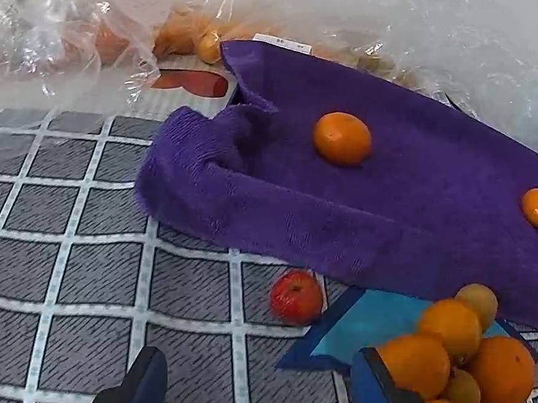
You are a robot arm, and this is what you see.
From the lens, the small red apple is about 15.5 cm away.
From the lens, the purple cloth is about 23.4 cm away.
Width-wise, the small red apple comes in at 2.2 cm.
